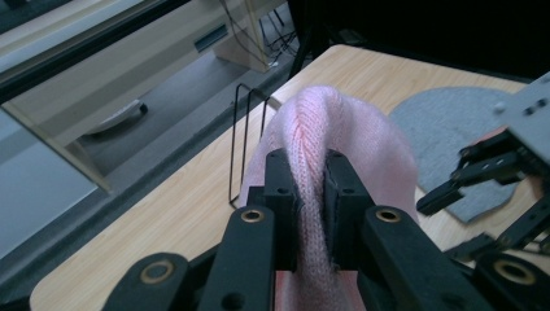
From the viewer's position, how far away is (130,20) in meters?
0.91

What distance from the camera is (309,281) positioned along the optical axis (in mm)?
86

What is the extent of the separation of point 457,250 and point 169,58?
4.781 ft

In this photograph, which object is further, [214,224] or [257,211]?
[214,224]

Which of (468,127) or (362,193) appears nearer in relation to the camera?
(362,193)

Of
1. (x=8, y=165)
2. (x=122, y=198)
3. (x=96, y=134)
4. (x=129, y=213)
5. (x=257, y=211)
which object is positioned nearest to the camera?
(x=257, y=211)

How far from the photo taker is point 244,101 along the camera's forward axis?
166.8 cm

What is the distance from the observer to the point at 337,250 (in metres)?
0.08

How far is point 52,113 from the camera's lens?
1149 mm

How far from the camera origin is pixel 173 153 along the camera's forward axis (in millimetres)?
1512

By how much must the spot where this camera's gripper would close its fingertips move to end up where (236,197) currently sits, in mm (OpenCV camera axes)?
(-74, 62, 354)

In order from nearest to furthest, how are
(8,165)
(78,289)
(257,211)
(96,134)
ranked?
(257,211) → (78,289) → (8,165) → (96,134)

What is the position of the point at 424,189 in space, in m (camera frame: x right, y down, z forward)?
(0.210, 0.048, 0.395)

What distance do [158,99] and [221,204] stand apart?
168.4 cm

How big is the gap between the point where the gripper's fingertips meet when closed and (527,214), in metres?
0.19

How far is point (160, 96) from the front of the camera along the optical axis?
1.95 m

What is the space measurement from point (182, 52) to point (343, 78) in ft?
3.54

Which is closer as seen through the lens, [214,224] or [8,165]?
[214,224]

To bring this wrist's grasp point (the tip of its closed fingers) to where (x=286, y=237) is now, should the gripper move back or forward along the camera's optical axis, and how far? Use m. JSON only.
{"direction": "back", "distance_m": 0.032}

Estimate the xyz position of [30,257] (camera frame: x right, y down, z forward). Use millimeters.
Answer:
(-1110, 461, 1265)

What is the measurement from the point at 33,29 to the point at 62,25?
11.1cm

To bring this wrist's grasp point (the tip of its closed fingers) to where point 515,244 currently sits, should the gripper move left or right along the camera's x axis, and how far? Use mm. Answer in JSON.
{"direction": "right", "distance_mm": 163}

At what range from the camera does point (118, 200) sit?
4.512 ft

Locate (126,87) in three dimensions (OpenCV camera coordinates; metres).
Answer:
(-0.695, -0.318, 1.305)

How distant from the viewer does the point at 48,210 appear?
1.26m

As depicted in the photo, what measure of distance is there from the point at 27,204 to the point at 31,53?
0.63 m

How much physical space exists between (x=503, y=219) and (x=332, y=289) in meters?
0.38
